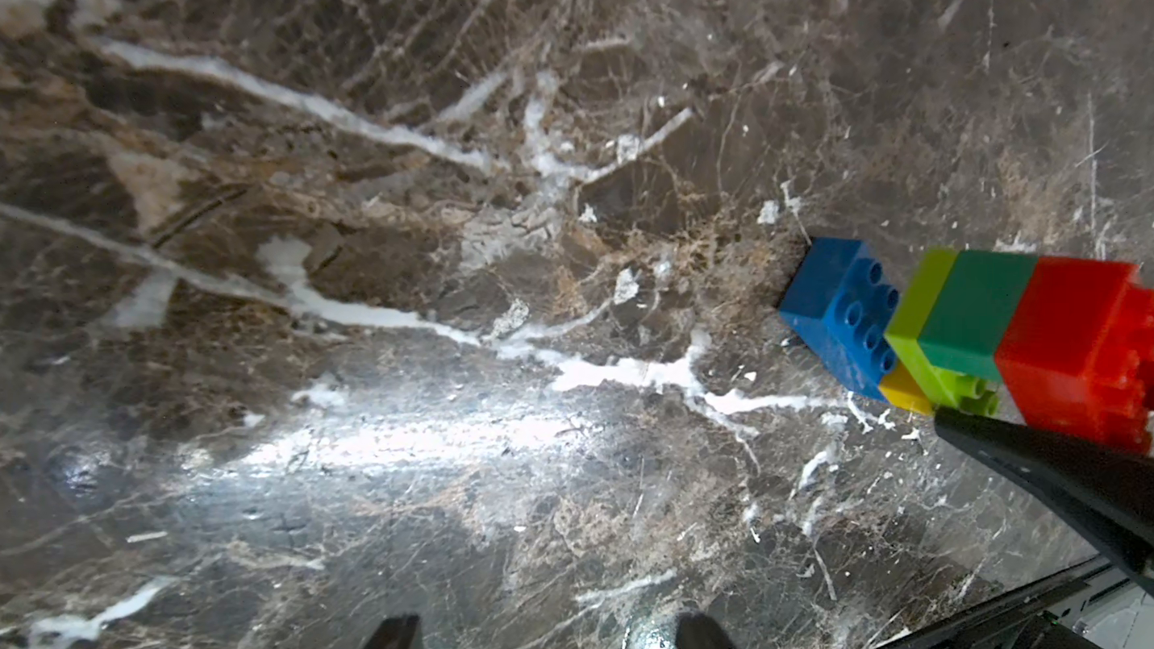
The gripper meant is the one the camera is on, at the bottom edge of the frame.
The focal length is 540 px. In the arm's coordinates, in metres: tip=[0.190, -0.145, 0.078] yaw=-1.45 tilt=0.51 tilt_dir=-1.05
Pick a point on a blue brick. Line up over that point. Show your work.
Blue brick: at (836, 316)
Where the gripper would land: (433, 458)
Gap right in the image ≈ 0.144 m
Gap up in the image ≈ 0.027 m
Image right, in the arm's axes = (cos(yaw), sin(yaw)) = (cos(-1.45), sin(-1.45)) = (0.121, -0.993)
Image up, in the arm's axes = (-sin(yaw), cos(yaw)) = (0.993, 0.121)
Move = gap right * image right + gap up * image up = 0.144 * (0.121, -0.993) + 0.027 * (0.993, 0.121) = (0.044, -0.140) m
New position = tip + move = (0.190, -0.145) + (0.044, -0.140) = (0.234, -0.285) m
Length of the move = sqrt(0.044^2 + (-0.140)^2) = 0.147 m
Lined up before the move (within 0.02 m)? 0.147 >= 0.02, so no
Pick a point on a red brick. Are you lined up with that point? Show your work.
Red brick: at (1062, 342)
Where the gripper would land: (433, 458)
Gap right in the image ≈ 0.142 m
Gap up in the image ≈ 0.035 m
Image right, in the arm's axes = (cos(yaw), sin(yaw)) = (cos(-1.45), sin(-1.45)) = (0.121, -0.993)
Image up, in the arm's axes = (-sin(yaw), cos(yaw)) = (0.993, 0.121)
Move = gap right * image right + gap up * image up = 0.142 * (0.121, -0.993) + 0.035 * (0.993, 0.121) = (0.052, -0.137) m
New position = tip + move = (0.190, -0.145) + (0.052, -0.137) = (0.242, -0.282) m
Length of the move = sqrt(0.052^2 + (-0.137)^2) = 0.147 m
Lined up (within 0.02 m)? 0.147 >= 0.02, so no
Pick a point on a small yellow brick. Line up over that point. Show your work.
Small yellow brick: at (902, 394)
Where the gripper would land: (433, 458)
Gap right in the image ≈ 0.164 m
Gap up in the image ≈ 0.001 m
Image right, in the arm's axes = (cos(yaw), sin(yaw)) = (cos(-1.45), sin(-1.45)) = (0.121, -0.993)
Image up, in the arm's axes = (-sin(yaw), cos(yaw)) = (0.993, 0.121)
Move = gap right * image right + gap up * image up = 0.164 * (0.121, -0.993) + 0.001 * (0.993, 0.121) = (0.021, -0.163) m
New position = tip + move = (0.190, -0.145) + (0.021, -0.163) = (0.211, -0.308) m
Length of the move = sqrt(0.021^2 + (-0.163)^2) = 0.164 m
Lined up before the move (within 0.02 m)? 0.164 >= 0.02, so no
